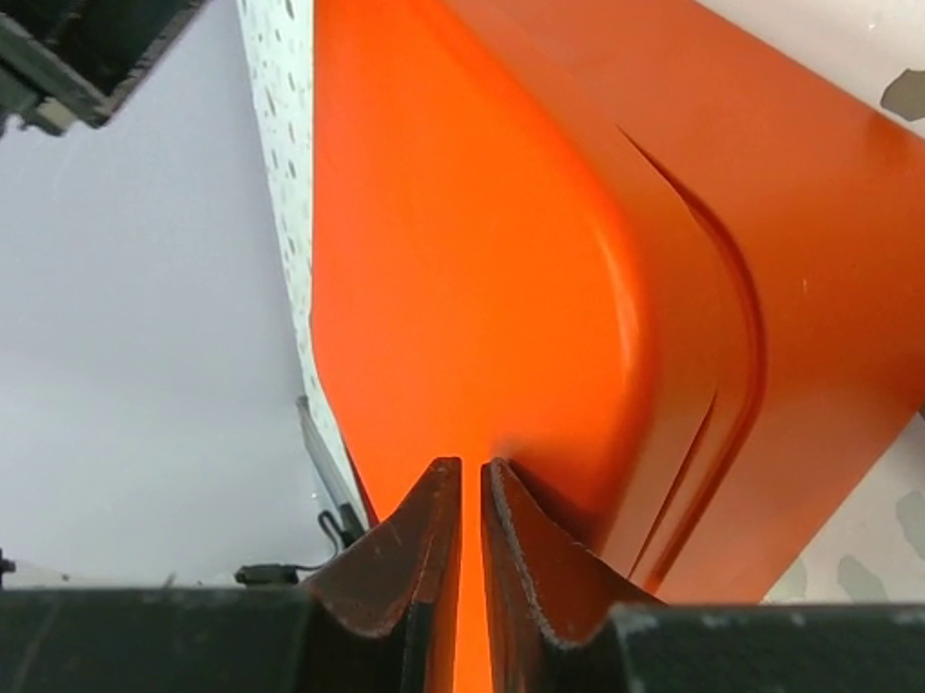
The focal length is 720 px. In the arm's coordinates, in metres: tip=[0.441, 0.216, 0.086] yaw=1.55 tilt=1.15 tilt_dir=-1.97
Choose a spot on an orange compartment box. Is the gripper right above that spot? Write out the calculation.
Orange compartment box: pixel (630, 260)
Going straight down, the gripper lands at: (480, 464)
Error right in the image: about 0.038 m
Error up in the image: about 0.058 m
Image right, in the arm's axes = (cos(yaw), sin(yaw)) = (cos(1.55), sin(1.55)) = (0.021, 1.000)
Image up, in the arm's axes = (-sin(yaw), cos(yaw)) = (-1.000, 0.021)
Move = error right * image right + error up * image up = 0.038 * (0.021, 1.000) + 0.058 * (-1.000, 0.021) = (-0.057, 0.039) m
Goal = tip + move = (0.441, 0.216) + (-0.057, 0.039) = (0.384, 0.255) m
Length of the move = sqrt((-0.057)^2 + 0.039^2) = 0.069 m
Lined up (within 0.02 m)? 0.069 >= 0.02, so no
